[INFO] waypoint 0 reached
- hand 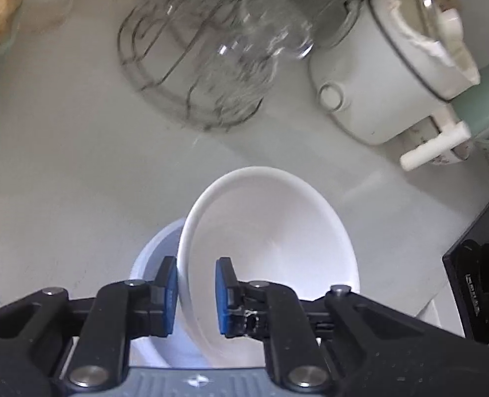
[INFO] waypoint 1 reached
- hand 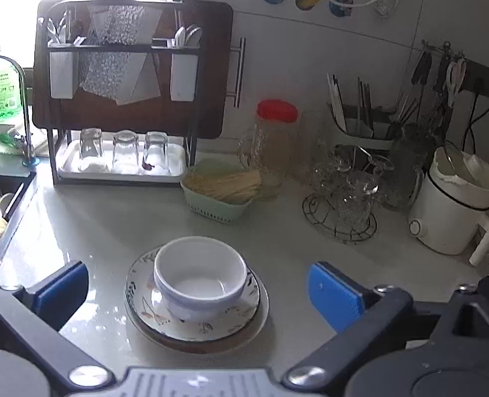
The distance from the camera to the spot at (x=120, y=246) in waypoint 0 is 10.4 inches.
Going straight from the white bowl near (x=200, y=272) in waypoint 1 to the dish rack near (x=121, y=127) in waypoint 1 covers 15.5 inches.
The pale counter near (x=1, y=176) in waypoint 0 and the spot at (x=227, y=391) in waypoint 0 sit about 9.7 inches from each other.
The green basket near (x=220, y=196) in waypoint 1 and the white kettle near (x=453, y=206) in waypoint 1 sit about 18.7 inches from each other.
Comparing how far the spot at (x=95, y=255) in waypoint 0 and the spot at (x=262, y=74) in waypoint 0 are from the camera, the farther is the spot at (x=262, y=74) in waypoint 0.
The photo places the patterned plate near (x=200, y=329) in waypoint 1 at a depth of 18.0 inches.
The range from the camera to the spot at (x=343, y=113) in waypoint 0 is 18.0 inches.
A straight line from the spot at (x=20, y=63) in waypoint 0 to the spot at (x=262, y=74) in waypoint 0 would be 8.3 inches long.
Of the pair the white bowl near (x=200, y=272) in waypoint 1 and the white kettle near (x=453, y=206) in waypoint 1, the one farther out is the white kettle.
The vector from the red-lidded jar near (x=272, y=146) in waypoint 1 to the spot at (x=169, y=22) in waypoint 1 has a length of 12.8 inches.
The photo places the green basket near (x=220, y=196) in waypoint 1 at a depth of 27.1 inches.
